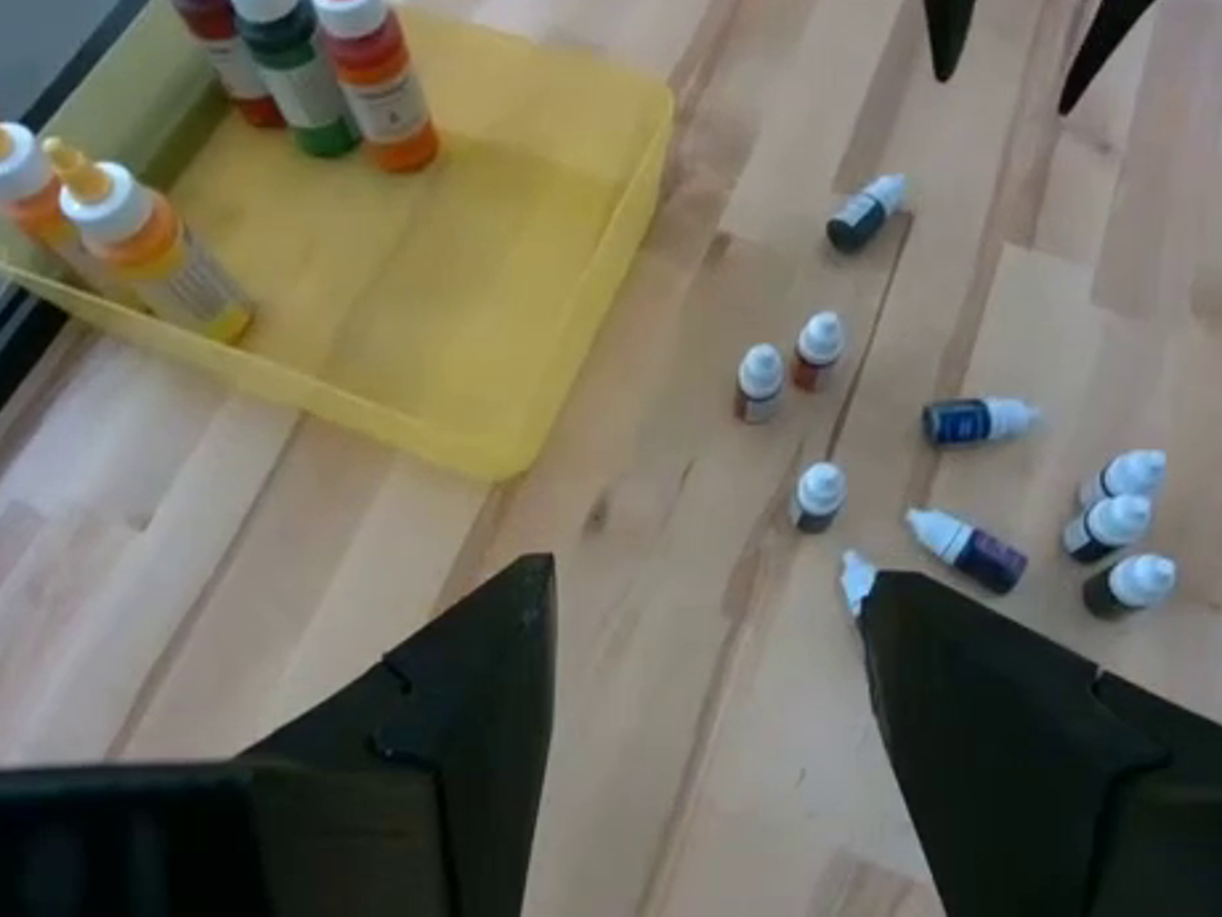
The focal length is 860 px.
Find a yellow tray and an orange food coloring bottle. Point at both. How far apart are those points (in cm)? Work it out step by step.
Yellow tray: at (431, 280), depth ≈ 41.2 cm
Orange food coloring bottle: at (359, 25), depth ≈ 35.8 cm
Offset in the image plane ≈ 9.8 cm
Depth offset = 41.2 - 35.8 = 5.4 cm
Distance = √(offset in the image plane² + depth offset²) = √(9.8² + 5.4²) = 11.2 cm
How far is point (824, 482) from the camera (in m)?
0.327
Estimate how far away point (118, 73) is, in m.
0.398
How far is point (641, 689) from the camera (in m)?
0.337
